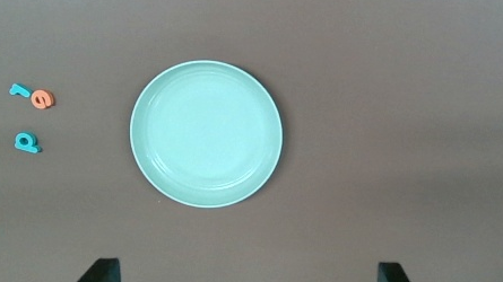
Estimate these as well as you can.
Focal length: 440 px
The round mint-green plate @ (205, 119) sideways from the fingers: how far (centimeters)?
That's 8.8 cm to the left.
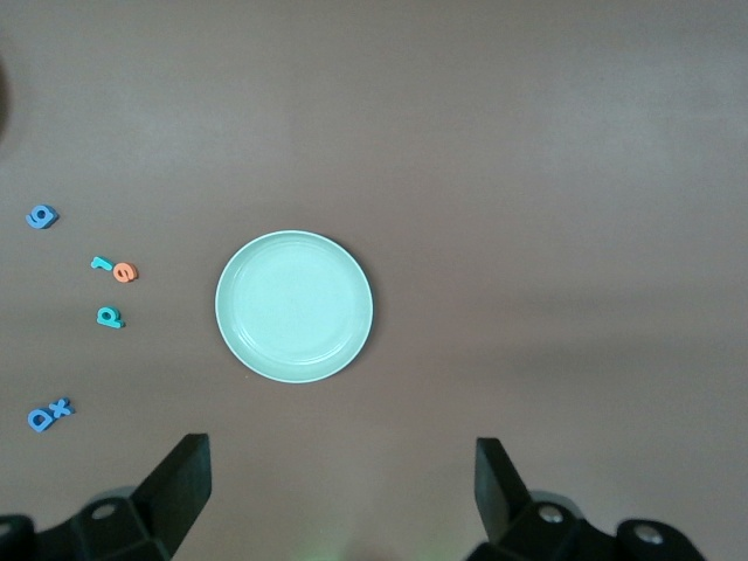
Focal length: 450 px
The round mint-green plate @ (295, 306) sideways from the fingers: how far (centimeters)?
That's 9.2 cm to the left.
